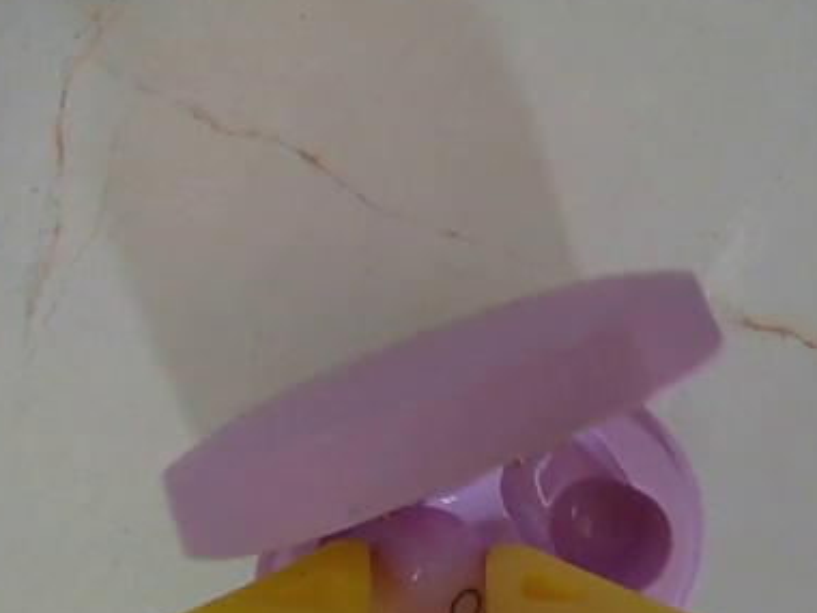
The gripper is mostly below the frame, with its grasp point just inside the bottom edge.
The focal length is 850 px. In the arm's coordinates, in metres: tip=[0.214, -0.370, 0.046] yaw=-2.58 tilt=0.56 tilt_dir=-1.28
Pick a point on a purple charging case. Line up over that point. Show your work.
Purple charging case: pixel (506, 418)
Spot straight below the gripper: (432, 593)
Gap right in the image ≈ 0.002 m
Gap up in the image ≈ 0.022 m
Image right, in the arm's axes = (cos(yaw), sin(yaw)) = (cos(-2.58), sin(-2.58)) = (-0.846, -0.533)
Image up, in the arm's axes = (-sin(yaw), cos(yaw)) = (0.533, -0.846)
Move = gap right × image right + gap up × image up = 0.002 × (-0.846, -0.533) + 0.022 × (0.533, -0.846) = (0.010, -0.020) m
New position = tip + move = (0.214, -0.370) + (0.010, -0.020) = (0.224, -0.390) m
Distance to move = √(0.010² + (-0.020)²) = 0.022 m
Lined up already (within 0.02 m)? 0.022 ≥ 0.02, so no
